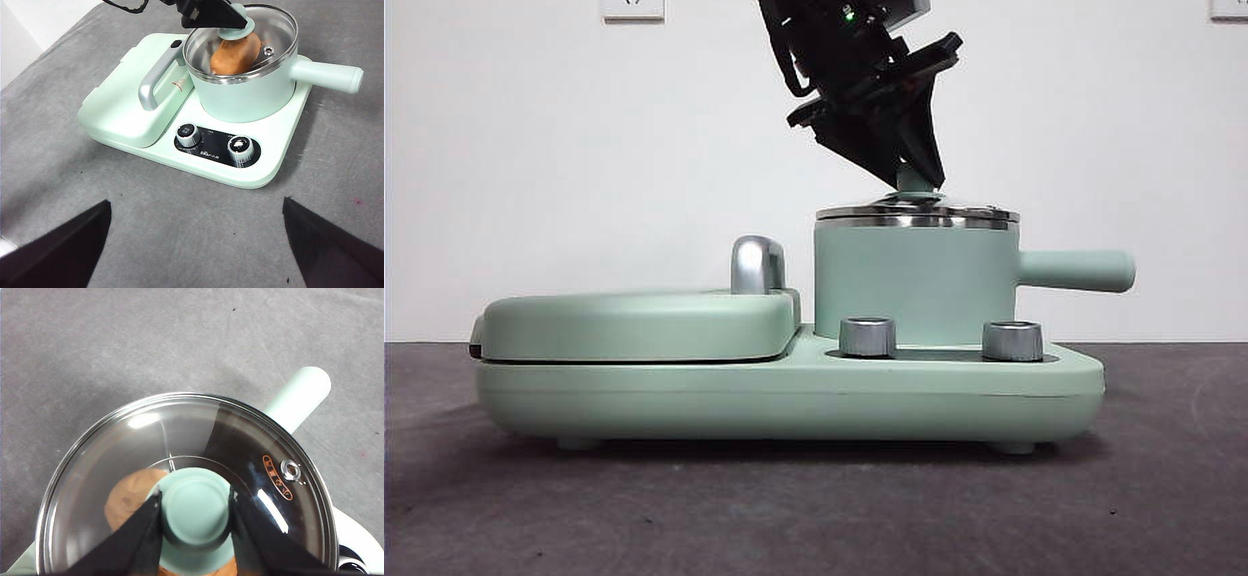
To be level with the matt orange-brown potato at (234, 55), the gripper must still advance 28.7 cm.
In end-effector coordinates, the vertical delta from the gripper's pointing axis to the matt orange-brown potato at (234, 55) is 5.0 cm up.
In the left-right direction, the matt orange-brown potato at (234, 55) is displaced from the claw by 5.1 cm to the right.
